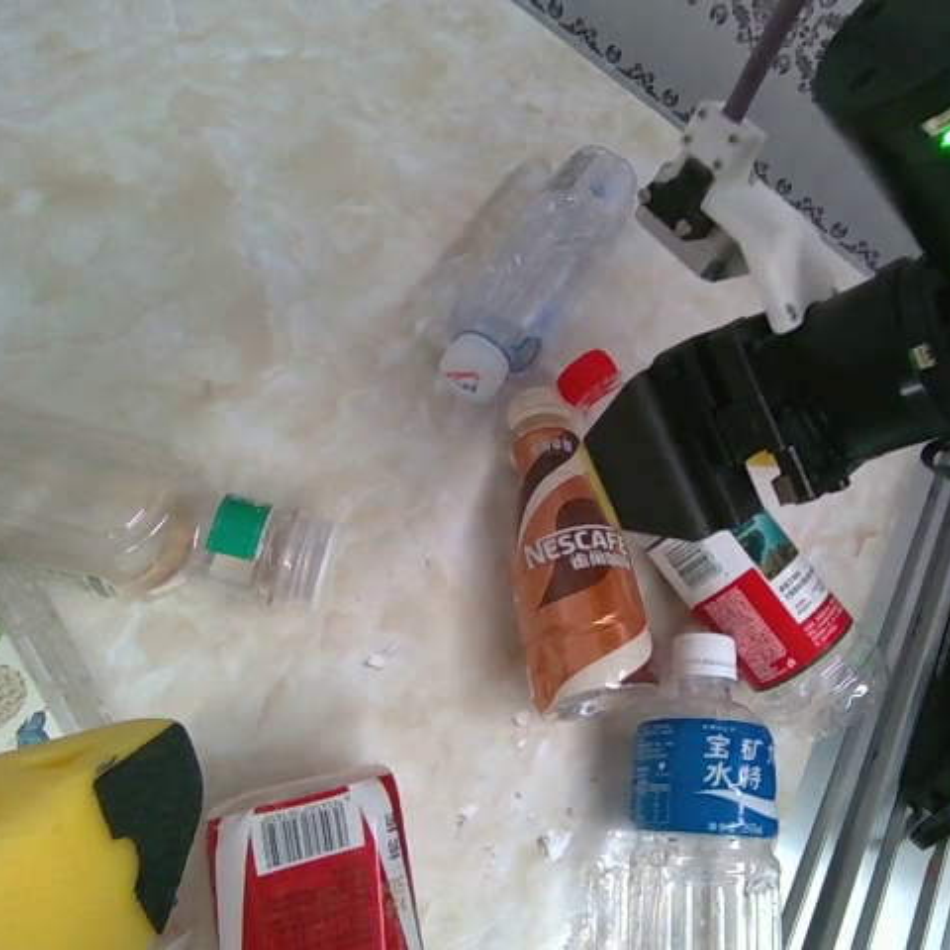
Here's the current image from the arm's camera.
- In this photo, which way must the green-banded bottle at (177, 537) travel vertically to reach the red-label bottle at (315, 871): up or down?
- down
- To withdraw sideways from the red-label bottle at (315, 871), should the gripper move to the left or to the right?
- right
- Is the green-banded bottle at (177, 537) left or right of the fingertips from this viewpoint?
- left
